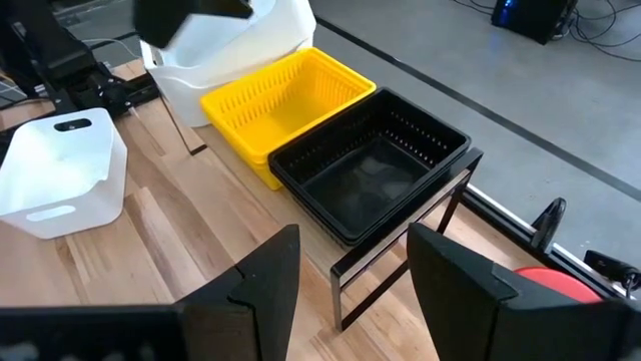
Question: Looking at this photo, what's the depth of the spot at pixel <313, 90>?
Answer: 40.4 centimetres

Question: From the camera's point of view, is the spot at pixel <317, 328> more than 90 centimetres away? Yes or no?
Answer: no

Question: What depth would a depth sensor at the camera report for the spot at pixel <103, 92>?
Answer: 64.7 centimetres

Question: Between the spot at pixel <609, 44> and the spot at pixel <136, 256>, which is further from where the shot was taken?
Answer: the spot at pixel <609, 44>

